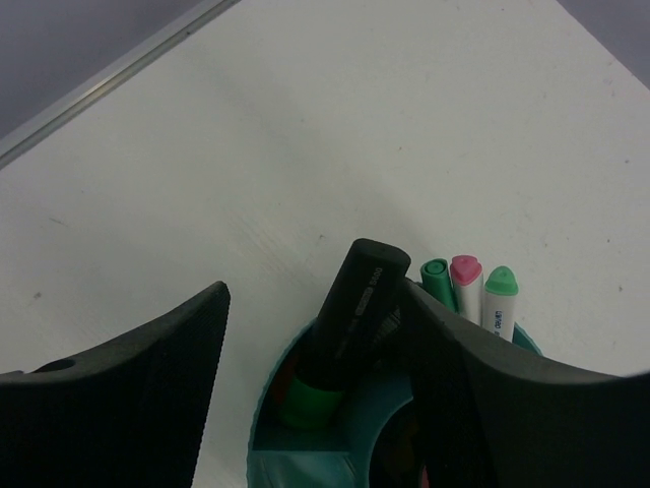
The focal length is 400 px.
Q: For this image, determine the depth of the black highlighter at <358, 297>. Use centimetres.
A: around 16.1 cm
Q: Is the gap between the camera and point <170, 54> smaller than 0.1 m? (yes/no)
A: no
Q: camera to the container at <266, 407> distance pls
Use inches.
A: around 6.8 in
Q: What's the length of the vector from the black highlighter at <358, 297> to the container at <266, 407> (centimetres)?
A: around 6.4 cm
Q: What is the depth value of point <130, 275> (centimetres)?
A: around 25.6 cm
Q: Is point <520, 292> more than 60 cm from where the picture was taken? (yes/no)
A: no
